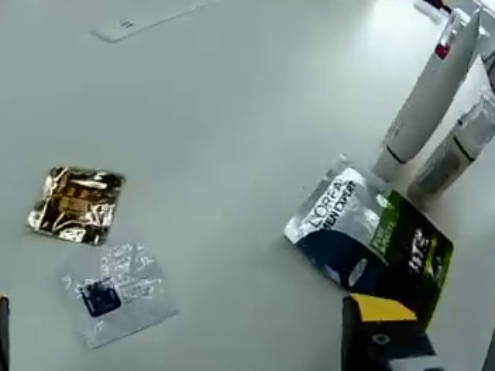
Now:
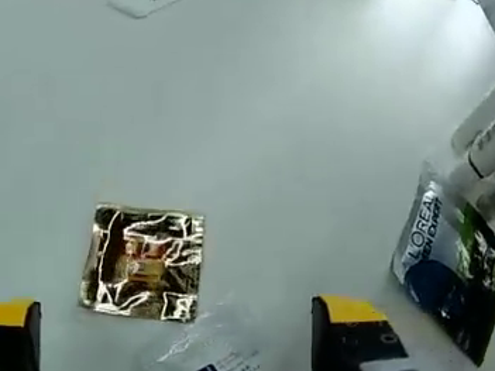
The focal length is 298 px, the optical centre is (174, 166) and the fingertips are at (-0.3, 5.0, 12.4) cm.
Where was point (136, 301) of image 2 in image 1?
[65, 228]
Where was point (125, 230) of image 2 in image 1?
[68, 180]
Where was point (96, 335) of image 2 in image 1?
[33, 249]
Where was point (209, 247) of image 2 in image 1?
[124, 196]
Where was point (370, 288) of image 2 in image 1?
[264, 244]
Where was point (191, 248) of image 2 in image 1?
[110, 195]
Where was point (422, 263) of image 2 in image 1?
[322, 231]
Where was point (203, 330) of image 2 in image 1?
[108, 253]
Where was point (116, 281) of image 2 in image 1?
[55, 213]
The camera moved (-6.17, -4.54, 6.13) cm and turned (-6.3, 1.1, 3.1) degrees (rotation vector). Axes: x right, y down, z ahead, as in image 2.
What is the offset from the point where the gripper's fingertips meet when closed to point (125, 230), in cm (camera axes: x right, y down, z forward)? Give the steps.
Match in image 1: (68, 180)
Lens distortion: small
Corrected for the turn = (68, 180) rotated by (6.3, -1.1, -3.1) degrees = (62, 153)
Shift in y = 153 - 230 = -77 px
Pixels from centre = 153 - 166 = -13 px
Depth = (focal length * move down - pixels from centre * move ahead) / shift = (298 * (-4.54) - (-13) * 6.13) / (-77) = (-1352.92 - (-79.69)) / (-77) = -1273.23 / (-77) = 16.5 cm
Right of the camera = (x - centre x) * depth / focal length = (125 - 174) * 16.5 / 298 = -2.7 cm
Down from the camera = (y - centre y) * depth / focal length = (230 - 166) * 16.5 / 298 = 3.5 cm
Offset = (right, down, depth) - fingertips = (-2.7, 3.5, 16.5) - (-0.3, 5.0, 12.4) = (-2.4, -1.5, 4.1) cm
Between the fingers? no
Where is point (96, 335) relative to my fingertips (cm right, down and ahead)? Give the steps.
Match in image 1: (33, 249)
Lens distortion: too large to triangulate
Depth by eye: about 13.7 cm
Right of the camera: about -4.2 cm
Down from the camera: about 9.0 cm
Offset = (right, down, depth) - fingertips = (-4.2, 9.0, 13.7) - (-0.3, 5.0, 12.4) = (-3.9, 4.0, 1.3) cm
Between the fingers? no
